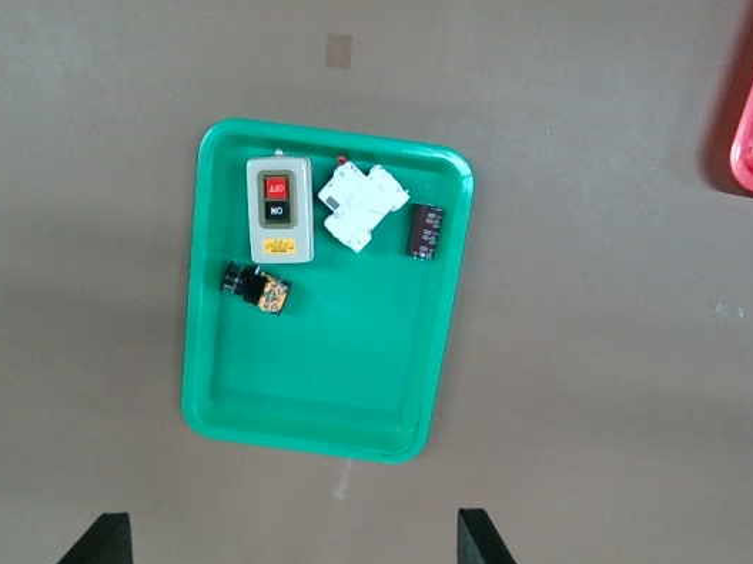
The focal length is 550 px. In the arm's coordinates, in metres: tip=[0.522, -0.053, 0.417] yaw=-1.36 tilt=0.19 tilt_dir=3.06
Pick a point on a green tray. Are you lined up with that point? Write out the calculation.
Green tray: pixel (333, 376)
Spot straight below the gripper: (343, 263)
Error right in the image ≈ -0.014 m
Error up in the image ≈ -0.125 m
Image right, in the arm's axes = (cos(yaw), sin(yaw)) = (cos(-1.36), sin(-1.36)) = (0.209, -0.978)
Image up, in the arm's axes = (-sin(yaw), cos(yaw)) = (0.978, 0.209)
Move = error right · image right + error up · image up = -0.014 · (0.209, -0.978) + (-0.125) · (0.978, 0.209) = (-0.125, -0.012) m
New position = tip + move = (0.522, -0.053) + (-0.125, -0.012) = (0.397, -0.065) m
Distance to move = √((-0.125)² + (-0.012)²) = 0.126 m
Lined up (within 0.02 m)? 0.126 ≥ 0.02, so no
